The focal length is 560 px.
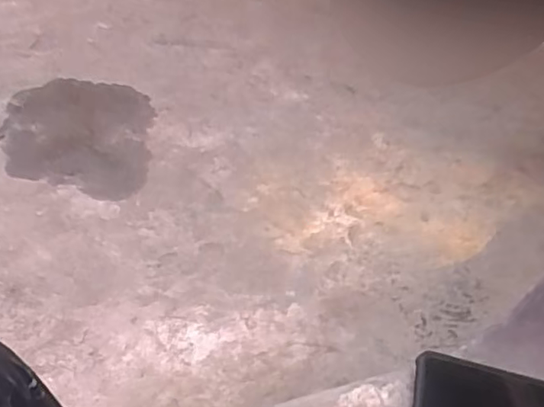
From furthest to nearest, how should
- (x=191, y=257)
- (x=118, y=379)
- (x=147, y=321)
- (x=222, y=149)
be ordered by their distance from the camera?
1. (x=222, y=149)
2. (x=191, y=257)
3. (x=147, y=321)
4. (x=118, y=379)

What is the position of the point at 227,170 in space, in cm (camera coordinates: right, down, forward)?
(-10.5, -7.3, 129.4)

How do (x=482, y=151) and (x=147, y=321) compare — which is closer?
(x=147, y=321)

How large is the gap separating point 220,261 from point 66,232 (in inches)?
12.23

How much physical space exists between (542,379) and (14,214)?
3.149 ft

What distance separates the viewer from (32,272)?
983 millimetres

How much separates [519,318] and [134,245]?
29.54 inches

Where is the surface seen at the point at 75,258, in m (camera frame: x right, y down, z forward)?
(-0.377, 0.105, 1.029)

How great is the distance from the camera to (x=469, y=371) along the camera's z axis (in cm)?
47.9

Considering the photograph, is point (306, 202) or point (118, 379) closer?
point (118, 379)

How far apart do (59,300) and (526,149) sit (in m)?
1.133

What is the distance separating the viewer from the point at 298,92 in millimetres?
1556

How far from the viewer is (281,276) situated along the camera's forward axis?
106.9 cm

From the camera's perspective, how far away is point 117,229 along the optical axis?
1093 millimetres

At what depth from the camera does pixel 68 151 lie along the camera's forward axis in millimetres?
1246

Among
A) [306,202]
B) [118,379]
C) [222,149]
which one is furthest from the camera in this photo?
[222,149]

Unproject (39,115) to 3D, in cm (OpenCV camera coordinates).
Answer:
(-57.6, -21.9, 134.9)

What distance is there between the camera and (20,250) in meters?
1.018

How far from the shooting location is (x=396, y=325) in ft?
3.375

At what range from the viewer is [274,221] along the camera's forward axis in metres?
1.178

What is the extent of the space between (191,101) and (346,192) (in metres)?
0.477

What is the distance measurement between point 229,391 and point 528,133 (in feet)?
3.482

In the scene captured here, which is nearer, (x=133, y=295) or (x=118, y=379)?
(x=118, y=379)
